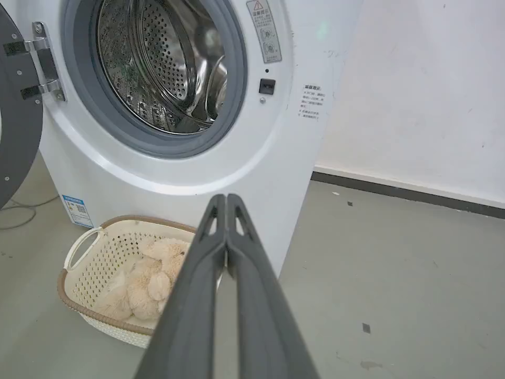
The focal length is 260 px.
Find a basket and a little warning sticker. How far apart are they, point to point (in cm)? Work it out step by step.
Basket: at (111, 254), depth ≈ 63.1 cm
Little warning sticker: at (312, 100), depth ≈ 36.8 cm
Gap in the image plane ≈ 49.5 cm
Depth gap = 63.1 − 36.8 = 26.3 cm
Straight-line distance = √(gap in the image plane² + depth gap²) = √(49.5² + 26.3²) = 56.1 cm
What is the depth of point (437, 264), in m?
0.739
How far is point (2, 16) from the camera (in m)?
0.385
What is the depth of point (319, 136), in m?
0.397
